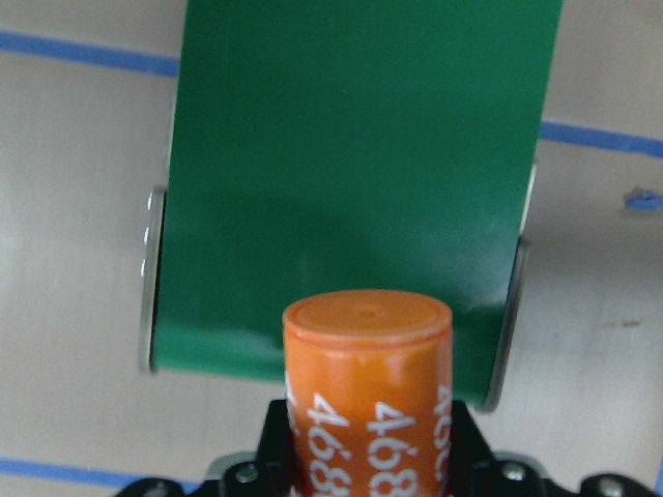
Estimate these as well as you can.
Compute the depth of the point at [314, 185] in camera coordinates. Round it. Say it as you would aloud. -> twenty centimetres
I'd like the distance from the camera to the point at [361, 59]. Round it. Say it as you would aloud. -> nineteen centimetres
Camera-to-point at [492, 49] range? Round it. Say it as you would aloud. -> nineteen centimetres
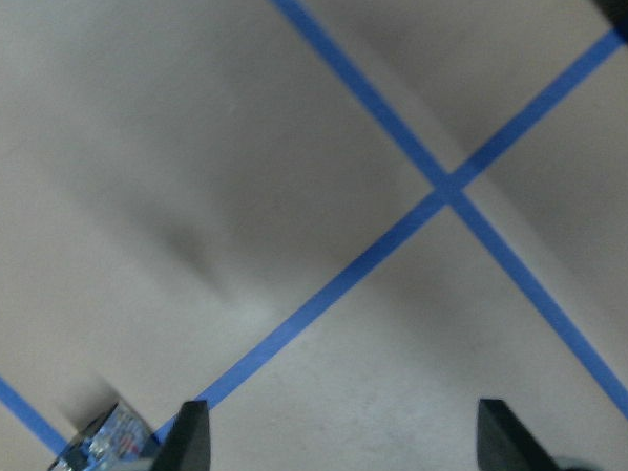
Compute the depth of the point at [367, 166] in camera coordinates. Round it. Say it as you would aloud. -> twenty-four centimetres
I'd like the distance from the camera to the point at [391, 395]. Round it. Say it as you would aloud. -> twenty-six centimetres
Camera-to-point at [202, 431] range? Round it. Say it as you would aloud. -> fourteen centimetres
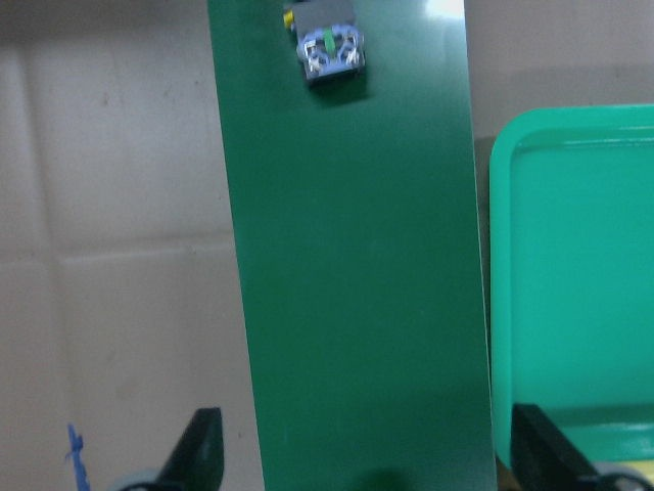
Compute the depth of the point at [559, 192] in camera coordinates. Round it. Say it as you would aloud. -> thirty-five centimetres
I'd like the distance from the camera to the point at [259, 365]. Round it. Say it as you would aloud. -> twenty-nine centimetres
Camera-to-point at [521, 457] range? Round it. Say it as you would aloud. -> fourteen centimetres
